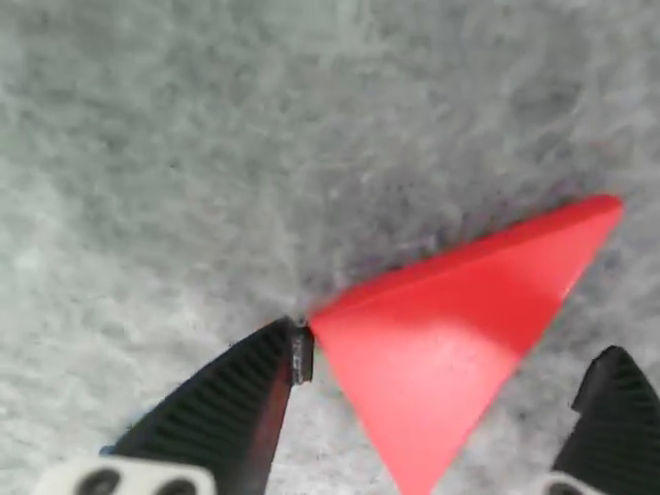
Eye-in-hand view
> depth from camera for pixel [175, 382]
A) 26.8cm
B) 12.7cm
B
> what depth is pixel [426, 98] at
A) 9.2cm
B) 20.2cm
C) 4.2cm
A
> Is the red triangle at [464, 309] less than 25cm away from where the picture was taken?
A) Yes
B) No
A
